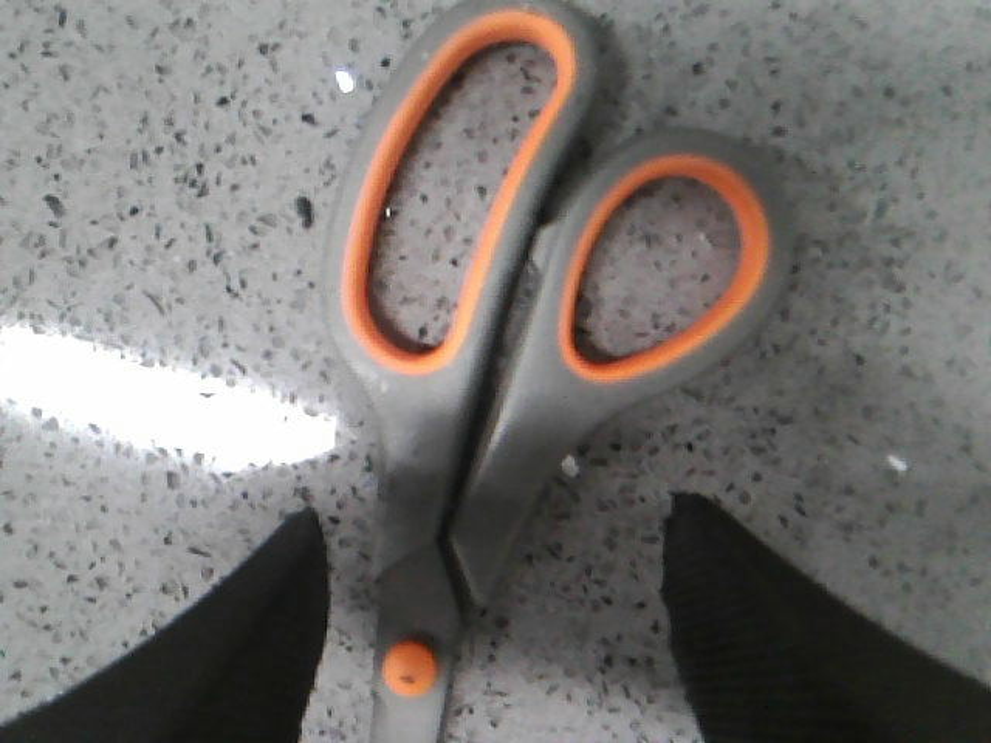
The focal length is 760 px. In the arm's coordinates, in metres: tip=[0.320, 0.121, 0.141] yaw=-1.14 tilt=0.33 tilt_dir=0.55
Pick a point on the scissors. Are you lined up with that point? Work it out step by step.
Scissors: at (456, 502)
Going straight down, the gripper lands at: (509, 529)
Error right in the image ≈ -0.009 m
Error up in the image ≈ 0.004 m
Image right, in the arm's axes = (cos(yaw), sin(yaw)) = (cos(-1.14), sin(-1.14)) = (0.418, -0.909)
Image up, in the arm's axes = (-sin(yaw), cos(yaw)) = (0.909, 0.418)
Move = error right × image right + error up × image up = -0.009 × (0.418, -0.909) + 0.004 × (0.909, 0.418) = (0.000, 0.010) m
Goal = tip + move = (0.320, 0.121) + (0.000, 0.010) = (0.320, 0.131) m
Length of the move = √(0.000² + 0.010²) = 0.010 m
Lined up (within 0.02 m)? 0.010 < 0.02, so yes
